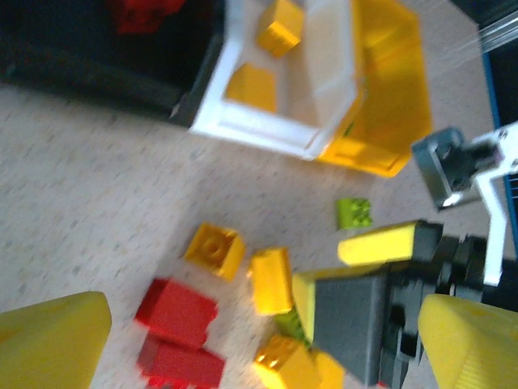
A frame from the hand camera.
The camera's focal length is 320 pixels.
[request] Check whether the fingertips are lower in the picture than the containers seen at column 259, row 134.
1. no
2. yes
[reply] 2
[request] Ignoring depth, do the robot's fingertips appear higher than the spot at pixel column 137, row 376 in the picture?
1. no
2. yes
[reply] 2
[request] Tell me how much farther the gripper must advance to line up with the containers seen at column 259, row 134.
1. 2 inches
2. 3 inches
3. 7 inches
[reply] 3
